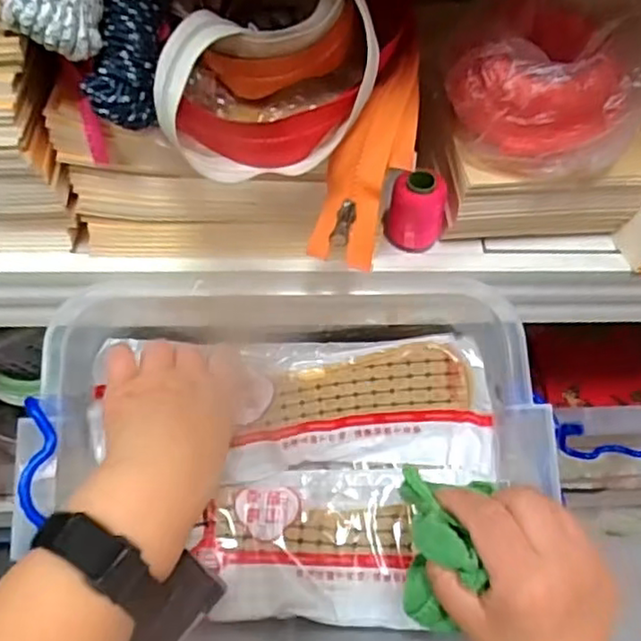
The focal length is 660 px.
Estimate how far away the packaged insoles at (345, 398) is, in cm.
47.5
